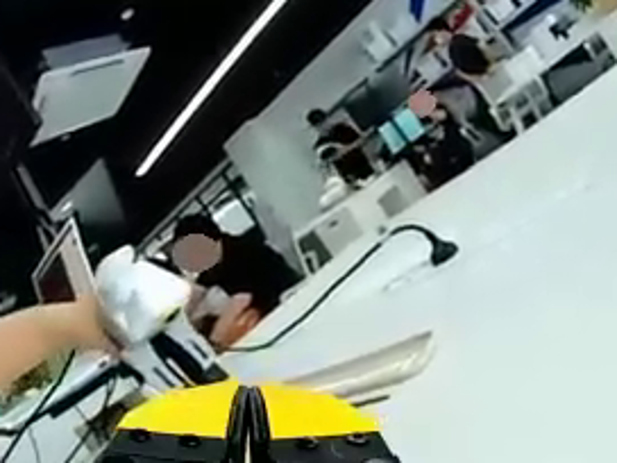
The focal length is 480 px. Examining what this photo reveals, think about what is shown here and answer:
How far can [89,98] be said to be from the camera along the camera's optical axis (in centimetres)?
337.1

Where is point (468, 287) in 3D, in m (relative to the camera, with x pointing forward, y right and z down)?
(0.587, 0.205, 0.075)

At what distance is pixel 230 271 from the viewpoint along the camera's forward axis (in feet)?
9.09

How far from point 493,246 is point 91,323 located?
1.759ft

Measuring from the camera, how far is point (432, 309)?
0.60 metres

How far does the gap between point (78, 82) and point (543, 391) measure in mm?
3540

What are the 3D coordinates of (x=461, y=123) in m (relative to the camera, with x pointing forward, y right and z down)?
(4.741, 1.626, -1.082)

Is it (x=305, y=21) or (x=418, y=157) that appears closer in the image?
(x=418, y=157)

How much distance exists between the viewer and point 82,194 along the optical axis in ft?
6.87

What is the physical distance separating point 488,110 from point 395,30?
1.57 metres

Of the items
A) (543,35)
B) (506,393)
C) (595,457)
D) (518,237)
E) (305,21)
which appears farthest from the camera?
(305,21)

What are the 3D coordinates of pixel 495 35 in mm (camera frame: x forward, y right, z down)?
(4554, 2077, -2024)

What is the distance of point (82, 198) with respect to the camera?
6.865 ft

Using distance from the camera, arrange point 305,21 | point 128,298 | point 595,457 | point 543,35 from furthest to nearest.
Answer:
point 305,21, point 543,35, point 128,298, point 595,457

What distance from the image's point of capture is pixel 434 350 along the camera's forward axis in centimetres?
48.7

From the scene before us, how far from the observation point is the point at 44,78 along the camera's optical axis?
9.160 ft

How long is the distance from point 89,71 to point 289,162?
311.6 cm

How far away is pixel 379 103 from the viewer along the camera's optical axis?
14.513ft

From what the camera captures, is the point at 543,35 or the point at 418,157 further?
the point at 418,157

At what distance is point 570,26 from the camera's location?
2.54m

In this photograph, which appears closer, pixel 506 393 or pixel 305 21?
pixel 506 393

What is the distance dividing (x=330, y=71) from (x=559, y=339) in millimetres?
5504

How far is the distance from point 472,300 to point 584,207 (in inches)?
7.11
